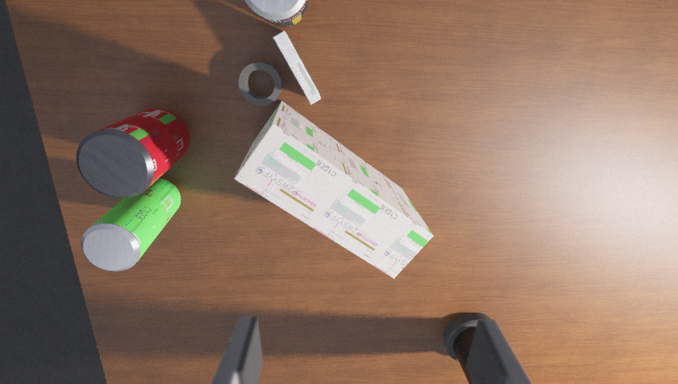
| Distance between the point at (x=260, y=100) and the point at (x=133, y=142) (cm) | 14.5cm |
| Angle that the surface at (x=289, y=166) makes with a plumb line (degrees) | 90° |
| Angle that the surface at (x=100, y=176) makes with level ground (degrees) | 0° |
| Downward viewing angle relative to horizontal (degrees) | 67° |
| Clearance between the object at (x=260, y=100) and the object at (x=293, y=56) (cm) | 1.7cm |
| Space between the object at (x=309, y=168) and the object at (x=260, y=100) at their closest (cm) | 0.6cm |
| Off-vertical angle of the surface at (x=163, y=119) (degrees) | 0° |
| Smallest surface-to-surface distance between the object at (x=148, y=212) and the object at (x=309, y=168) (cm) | 11.5cm |
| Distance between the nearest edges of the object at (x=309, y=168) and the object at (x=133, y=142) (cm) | 7.5cm |
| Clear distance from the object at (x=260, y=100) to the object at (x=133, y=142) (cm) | 8.1cm |
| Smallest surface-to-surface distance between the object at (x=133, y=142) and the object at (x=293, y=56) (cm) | 14.5cm |
